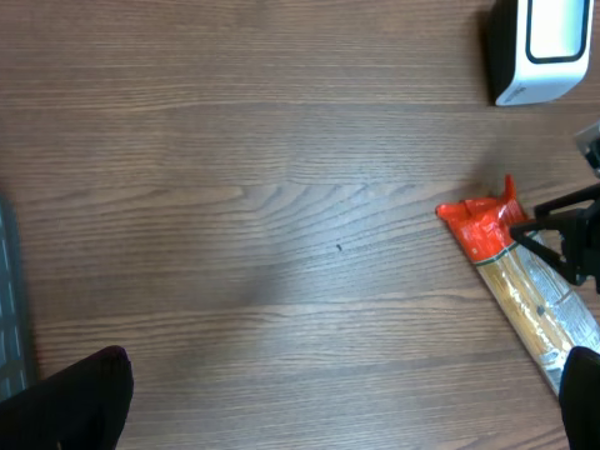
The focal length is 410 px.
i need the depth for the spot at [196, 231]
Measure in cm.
42.3
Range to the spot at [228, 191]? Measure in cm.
42.8
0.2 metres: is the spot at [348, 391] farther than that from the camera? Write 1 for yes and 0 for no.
1
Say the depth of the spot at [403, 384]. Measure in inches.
16.8
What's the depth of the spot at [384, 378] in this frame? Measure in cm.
42.6
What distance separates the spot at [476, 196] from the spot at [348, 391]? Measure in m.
0.260
